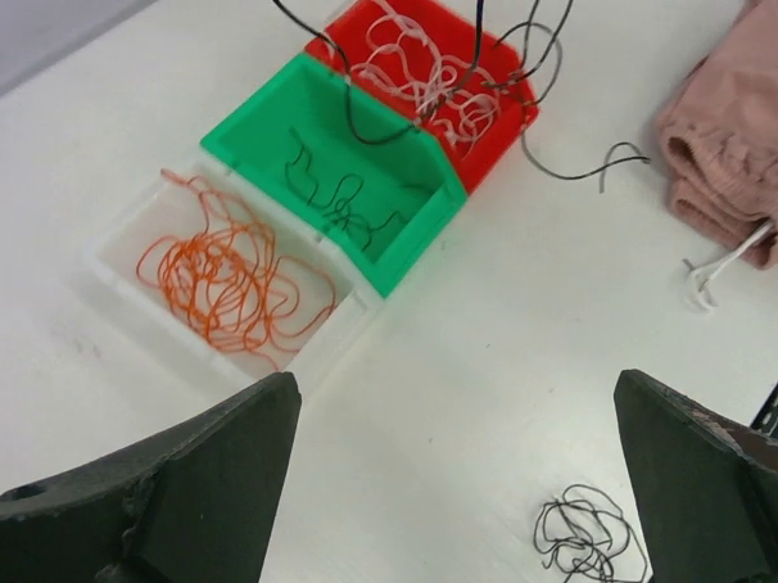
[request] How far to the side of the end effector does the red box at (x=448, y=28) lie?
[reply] left: 0.3 inches
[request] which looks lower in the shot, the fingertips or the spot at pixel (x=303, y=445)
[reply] the spot at pixel (x=303, y=445)
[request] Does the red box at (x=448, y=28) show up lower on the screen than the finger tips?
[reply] no
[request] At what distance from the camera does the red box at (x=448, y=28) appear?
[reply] approximately 19.7 inches
